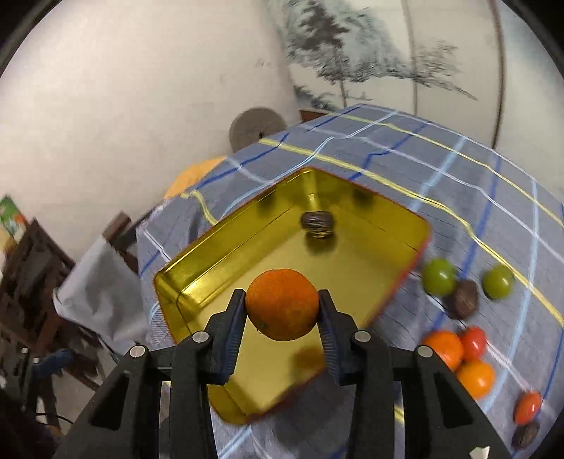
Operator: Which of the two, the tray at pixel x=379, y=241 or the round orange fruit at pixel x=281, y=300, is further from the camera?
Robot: The tray.
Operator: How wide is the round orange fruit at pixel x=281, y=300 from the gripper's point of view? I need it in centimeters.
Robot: ~3.7 centimeters.
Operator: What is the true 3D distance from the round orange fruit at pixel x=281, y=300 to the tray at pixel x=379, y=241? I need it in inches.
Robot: ~6.6 inches.
